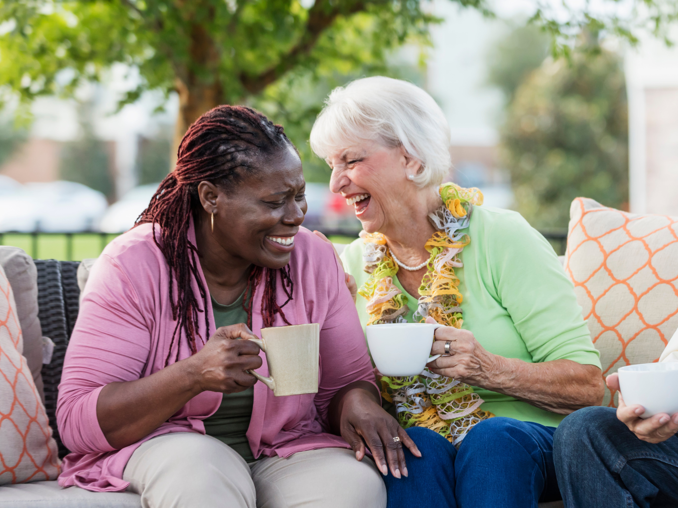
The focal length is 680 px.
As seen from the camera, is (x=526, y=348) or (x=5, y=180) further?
(x=5, y=180)

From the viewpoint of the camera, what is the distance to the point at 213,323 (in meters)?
2.01

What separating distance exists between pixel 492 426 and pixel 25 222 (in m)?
20.1

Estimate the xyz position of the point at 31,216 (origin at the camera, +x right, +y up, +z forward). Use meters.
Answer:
(-9.02, 1.10, 19.97)

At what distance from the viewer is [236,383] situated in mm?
1699

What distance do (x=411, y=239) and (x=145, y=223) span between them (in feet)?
3.06

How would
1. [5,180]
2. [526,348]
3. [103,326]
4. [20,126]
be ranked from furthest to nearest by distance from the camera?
[5,180] → [20,126] → [526,348] → [103,326]

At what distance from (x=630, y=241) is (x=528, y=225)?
47cm

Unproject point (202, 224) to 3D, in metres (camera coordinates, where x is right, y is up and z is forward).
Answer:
(-0.43, 0.09, 2.11)

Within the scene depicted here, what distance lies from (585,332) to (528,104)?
14045mm

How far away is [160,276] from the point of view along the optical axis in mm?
1993

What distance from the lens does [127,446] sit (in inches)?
72.8

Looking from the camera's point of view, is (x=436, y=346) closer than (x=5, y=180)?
Yes

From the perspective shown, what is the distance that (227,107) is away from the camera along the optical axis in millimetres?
2075

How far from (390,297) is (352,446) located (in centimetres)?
60

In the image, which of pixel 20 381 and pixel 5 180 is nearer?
pixel 20 381

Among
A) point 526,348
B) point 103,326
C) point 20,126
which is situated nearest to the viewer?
point 103,326

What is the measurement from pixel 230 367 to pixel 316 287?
56 cm

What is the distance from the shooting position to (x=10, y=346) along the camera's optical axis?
6.90ft

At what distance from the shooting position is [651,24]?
670cm

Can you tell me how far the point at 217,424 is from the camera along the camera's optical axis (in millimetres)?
2027

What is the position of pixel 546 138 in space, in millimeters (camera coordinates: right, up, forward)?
(4657, 2594, 15078)

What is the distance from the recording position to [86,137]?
102 ft
